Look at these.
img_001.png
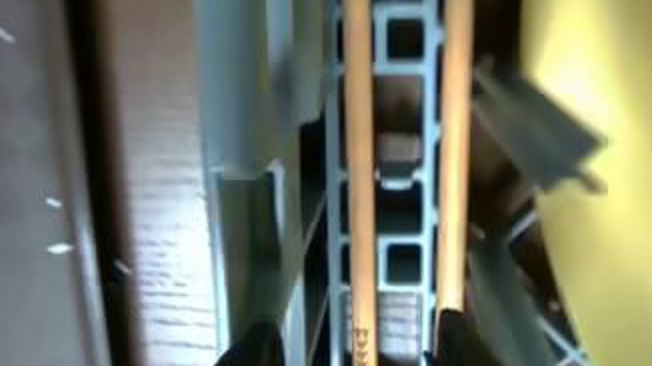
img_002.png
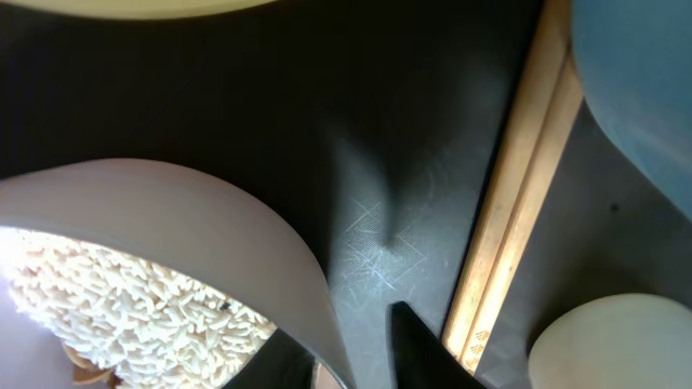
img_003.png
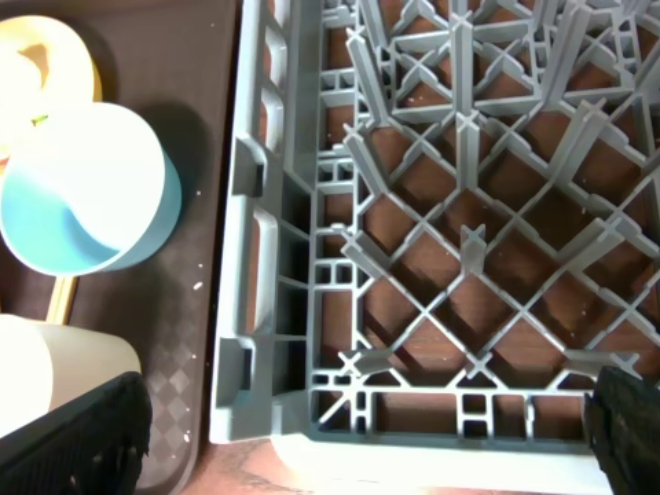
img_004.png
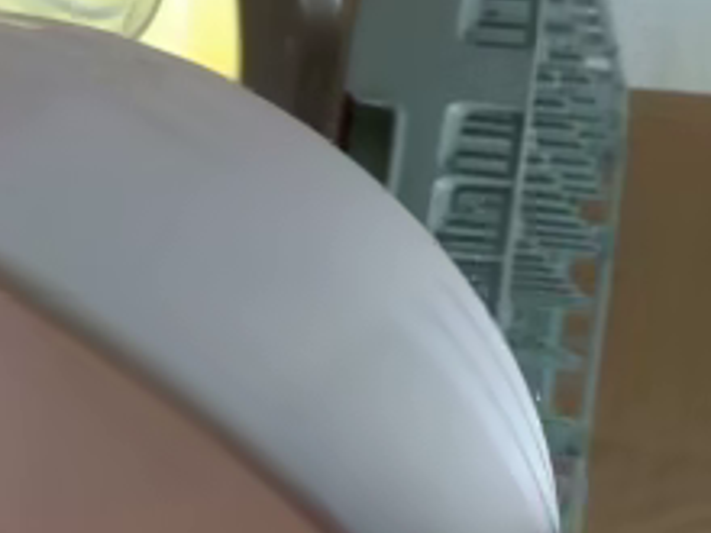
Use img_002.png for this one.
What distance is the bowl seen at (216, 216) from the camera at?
That's 7.2 centimeters.

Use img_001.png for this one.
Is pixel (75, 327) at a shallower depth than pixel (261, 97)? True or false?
false

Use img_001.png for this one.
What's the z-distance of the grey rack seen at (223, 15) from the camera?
Approximately 9.3 centimeters.

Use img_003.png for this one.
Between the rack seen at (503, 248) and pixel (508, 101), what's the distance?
It's about 9.2 centimeters.

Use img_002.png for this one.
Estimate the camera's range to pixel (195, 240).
The camera is 6.4 centimeters from pixel (195, 240).

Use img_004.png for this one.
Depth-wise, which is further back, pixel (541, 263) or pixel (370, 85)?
Pixel (541, 263) sits farther back.

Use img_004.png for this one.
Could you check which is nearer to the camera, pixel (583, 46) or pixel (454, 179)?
Pixel (454, 179) is the nearer one.

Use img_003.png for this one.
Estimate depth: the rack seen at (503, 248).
Depth: 26.3 centimeters.

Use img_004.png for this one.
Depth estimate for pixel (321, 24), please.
The camera is 50.5 centimeters from pixel (321, 24).

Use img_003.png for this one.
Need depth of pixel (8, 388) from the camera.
Roughly 24.4 centimeters from the viewpoint.

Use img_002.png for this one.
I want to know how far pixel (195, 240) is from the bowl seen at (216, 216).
Looks like 0.9 centimeters.

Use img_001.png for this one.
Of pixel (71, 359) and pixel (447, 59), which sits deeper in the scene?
I think pixel (71, 359).

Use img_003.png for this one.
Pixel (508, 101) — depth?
Depth: 26.8 centimeters.

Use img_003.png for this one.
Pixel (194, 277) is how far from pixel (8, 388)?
About 11.8 centimeters, straight-line.

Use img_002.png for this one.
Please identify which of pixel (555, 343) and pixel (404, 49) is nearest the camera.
Pixel (404, 49).

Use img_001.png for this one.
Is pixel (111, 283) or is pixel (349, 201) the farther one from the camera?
It's pixel (111, 283).

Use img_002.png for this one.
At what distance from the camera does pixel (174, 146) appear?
I'd estimate 9.1 centimeters.

